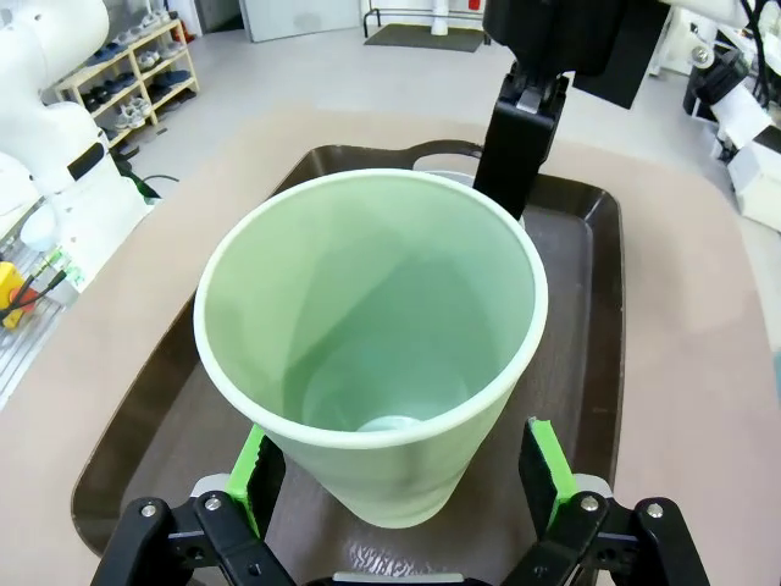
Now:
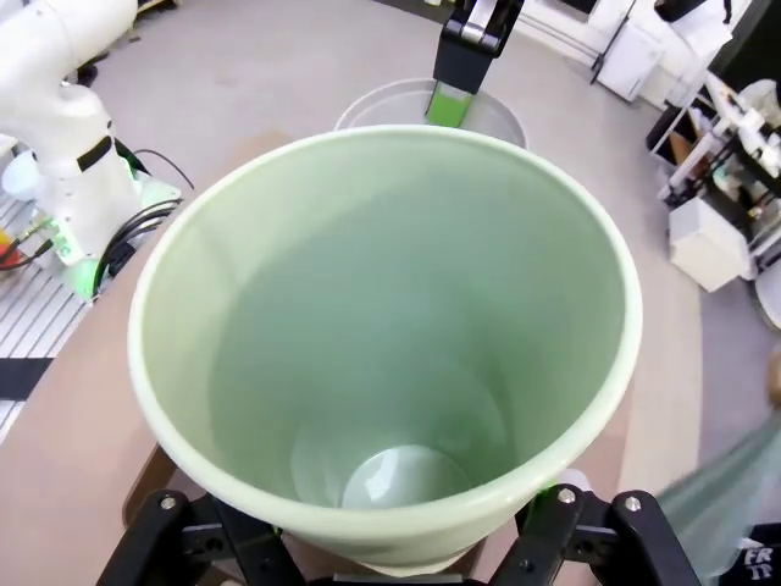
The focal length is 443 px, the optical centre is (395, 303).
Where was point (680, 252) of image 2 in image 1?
[748, 202]
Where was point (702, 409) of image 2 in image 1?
out of view
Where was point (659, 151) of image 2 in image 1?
[699, 114]
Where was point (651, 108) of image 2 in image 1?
[677, 75]
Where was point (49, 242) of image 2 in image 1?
[62, 273]
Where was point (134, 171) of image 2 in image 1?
[148, 198]
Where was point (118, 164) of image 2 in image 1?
[123, 182]
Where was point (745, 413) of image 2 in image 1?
out of view
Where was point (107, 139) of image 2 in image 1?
[99, 146]
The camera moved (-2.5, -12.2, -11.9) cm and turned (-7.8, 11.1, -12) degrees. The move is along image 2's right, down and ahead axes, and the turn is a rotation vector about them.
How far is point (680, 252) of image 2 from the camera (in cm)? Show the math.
Same point in image 1: (748, 202)
Lens distortion: too large to triangulate
Depth ≈ 189.8 cm
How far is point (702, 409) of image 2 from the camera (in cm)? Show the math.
Same point in image 1: out of view, so can't triangulate
Depth ≈ 159.3 cm
